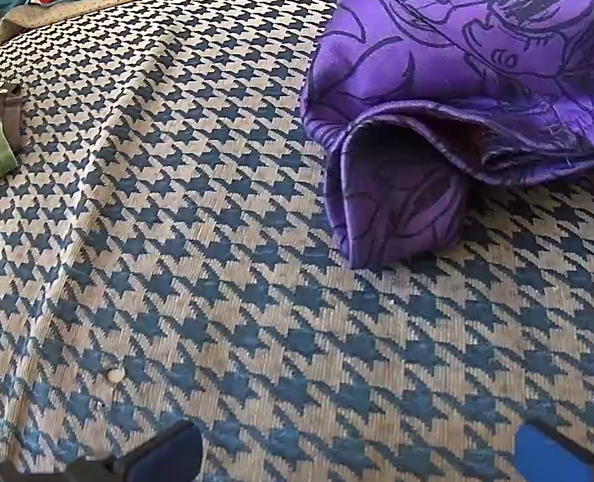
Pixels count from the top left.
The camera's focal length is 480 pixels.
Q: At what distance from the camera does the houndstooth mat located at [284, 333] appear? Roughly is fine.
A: 20 centimetres
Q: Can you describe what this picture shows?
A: A bunched purple cloth with dark line designs lies on a blue and beige houndstooth fabric, with the tips of a gripper showing at the bottom edge.
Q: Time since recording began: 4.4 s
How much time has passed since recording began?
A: 4.4 seconds
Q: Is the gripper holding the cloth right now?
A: No, the gripper's fingers are apart and not touching the cloth.
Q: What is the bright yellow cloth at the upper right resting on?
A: The cloth at the upper right is purple, not yellow, and it rests on a houndstooth-patterned fabric.
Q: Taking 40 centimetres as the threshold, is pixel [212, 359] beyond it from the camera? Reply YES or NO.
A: NO
